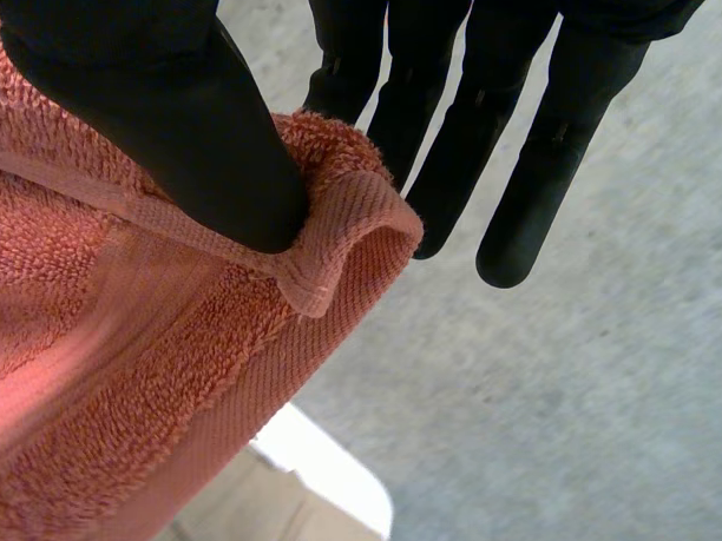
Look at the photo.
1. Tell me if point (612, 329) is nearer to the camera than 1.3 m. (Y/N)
Y
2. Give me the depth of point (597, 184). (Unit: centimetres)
~55 cm
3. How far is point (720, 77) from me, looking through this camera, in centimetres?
~50 cm
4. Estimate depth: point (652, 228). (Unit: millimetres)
~557 mm
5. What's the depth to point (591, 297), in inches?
~24 in
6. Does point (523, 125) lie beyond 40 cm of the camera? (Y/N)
Y
